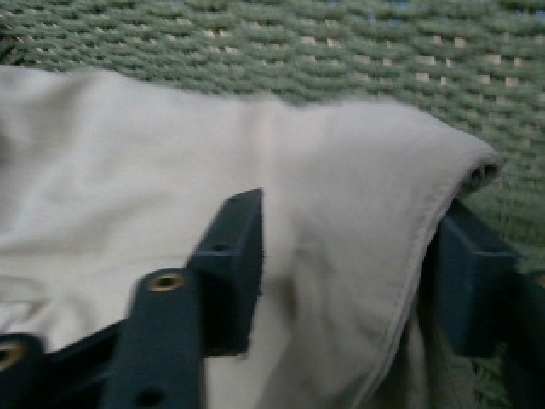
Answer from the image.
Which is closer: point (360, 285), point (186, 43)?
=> Point (360, 285), I think.
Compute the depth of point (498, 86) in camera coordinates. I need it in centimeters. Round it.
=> Roughly 14 cm.
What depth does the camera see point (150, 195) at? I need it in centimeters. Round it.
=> It's 20 cm away.
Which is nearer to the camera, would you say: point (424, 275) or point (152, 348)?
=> It looks like point (152, 348) is nearer.
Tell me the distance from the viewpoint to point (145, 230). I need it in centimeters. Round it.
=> I'd estimate 18 cm.
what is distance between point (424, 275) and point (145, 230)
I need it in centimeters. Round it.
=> Around 14 cm, point to point.
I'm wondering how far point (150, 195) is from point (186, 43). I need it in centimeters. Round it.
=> 8 cm
